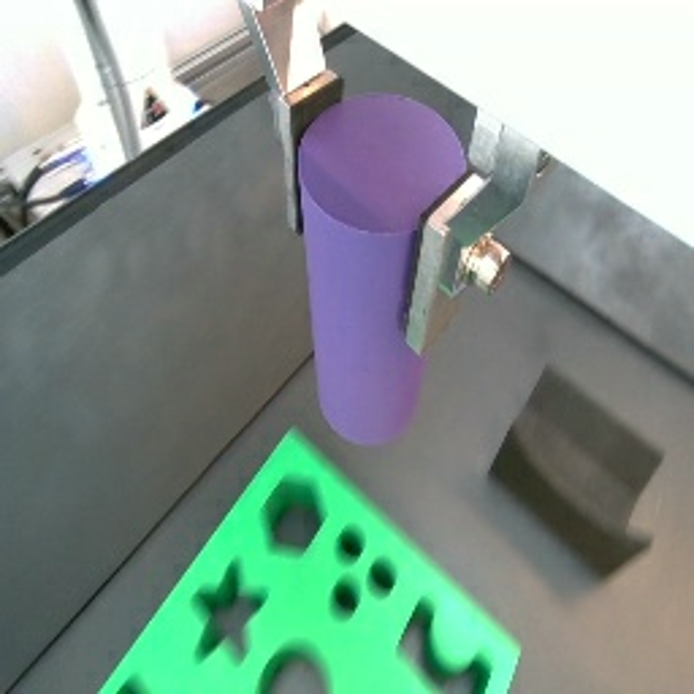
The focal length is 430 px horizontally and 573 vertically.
**Farther one, pixel x=147, y=426 or pixel x=467, y=267? Return JSON.**
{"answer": "pixel x=147, y=426"}

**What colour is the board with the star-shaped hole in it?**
Bright green

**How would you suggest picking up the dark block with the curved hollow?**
Grip it firmly by opposite sides

**Distance of pixel x=109, y=443 from the lens (metres)? Return JSON.**
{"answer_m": 0.377}

**How much more distant from the viewpoint is pixel x=218, y=267 than pixel x=47, y=486 (metres)? Return JSON.**
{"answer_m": 0.075}

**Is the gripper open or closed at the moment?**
The gripper is closed around a purple cylinder.

**Which of the two, the tall purple cylinder at x=370, y=286 or the green board at x=258, y=584, is further from the camera? Return JSON.**
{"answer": "green board"}

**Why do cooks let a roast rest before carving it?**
So the juices stay in the meat

